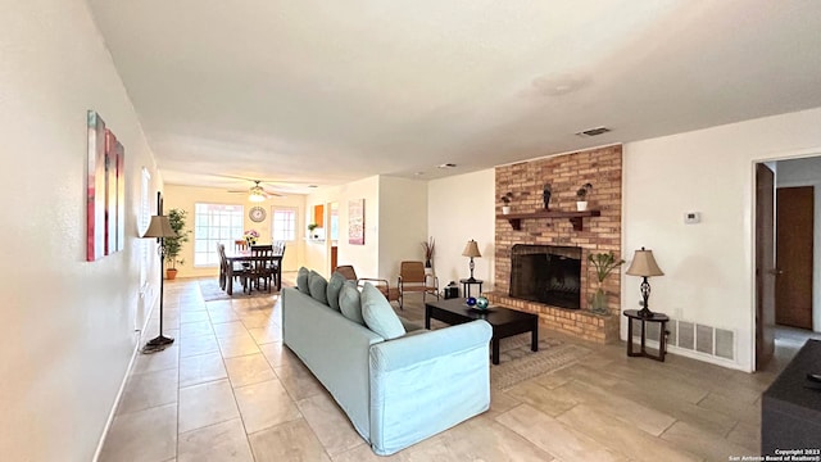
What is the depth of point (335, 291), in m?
2.988
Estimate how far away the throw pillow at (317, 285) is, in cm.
326.4
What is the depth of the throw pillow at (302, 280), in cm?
364.6
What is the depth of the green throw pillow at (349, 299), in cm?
255.3
